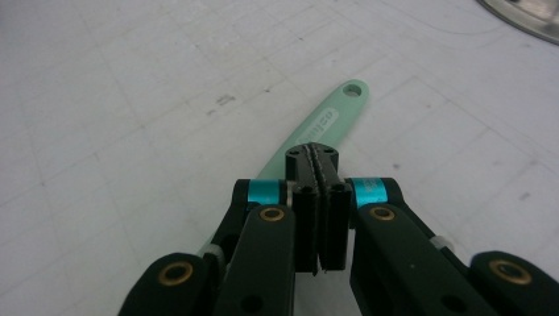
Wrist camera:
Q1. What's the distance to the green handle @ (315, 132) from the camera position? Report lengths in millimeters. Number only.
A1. 105

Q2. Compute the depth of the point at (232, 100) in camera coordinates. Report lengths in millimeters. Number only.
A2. 134

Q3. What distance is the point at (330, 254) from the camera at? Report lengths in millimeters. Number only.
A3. 76

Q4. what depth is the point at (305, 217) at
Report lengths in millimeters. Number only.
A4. 74

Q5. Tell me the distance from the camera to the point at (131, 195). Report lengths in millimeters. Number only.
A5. 113

